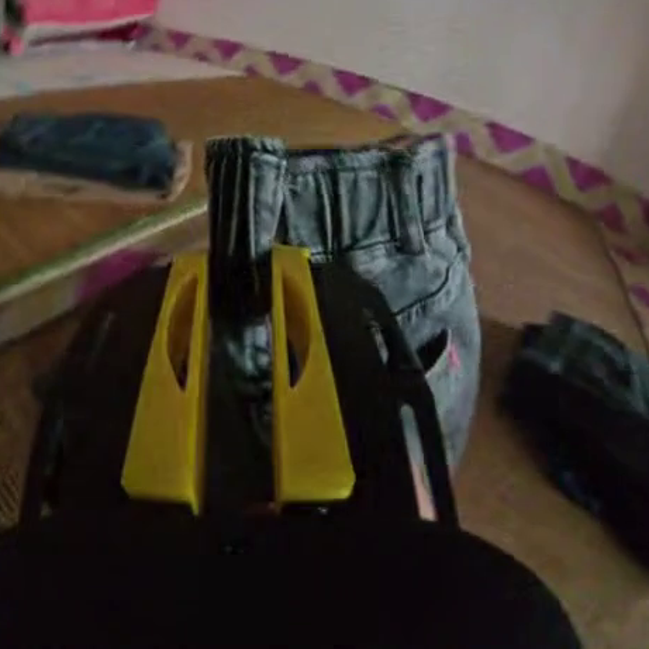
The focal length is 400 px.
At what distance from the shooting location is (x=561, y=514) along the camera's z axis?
1.420ft

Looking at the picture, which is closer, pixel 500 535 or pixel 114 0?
pixel 500 535

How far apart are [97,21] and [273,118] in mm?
1628

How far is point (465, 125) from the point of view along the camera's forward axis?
169.8cm

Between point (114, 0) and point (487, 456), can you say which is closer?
point (487, 456)

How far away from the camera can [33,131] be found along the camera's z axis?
0.57 m

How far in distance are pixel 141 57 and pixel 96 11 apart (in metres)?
0.47

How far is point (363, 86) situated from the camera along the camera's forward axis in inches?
69.79

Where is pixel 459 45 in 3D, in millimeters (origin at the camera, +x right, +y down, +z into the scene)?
(679, -1216, 1500)

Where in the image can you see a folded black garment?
(618,442)

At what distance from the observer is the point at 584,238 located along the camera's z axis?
129.8 centimetres

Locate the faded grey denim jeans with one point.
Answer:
(379, 268)

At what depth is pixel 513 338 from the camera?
689mm

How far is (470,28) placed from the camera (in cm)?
143.6

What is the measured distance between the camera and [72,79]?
117.8 centimetres

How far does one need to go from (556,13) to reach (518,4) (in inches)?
6.94

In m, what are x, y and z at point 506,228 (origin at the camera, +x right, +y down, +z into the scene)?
(0.540, -0.257, 1.104)

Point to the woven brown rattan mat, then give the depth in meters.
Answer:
(553, 548), 0.399 meters

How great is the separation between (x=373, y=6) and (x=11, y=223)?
187.9 centimetres

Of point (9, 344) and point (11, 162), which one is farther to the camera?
point (11, 162)
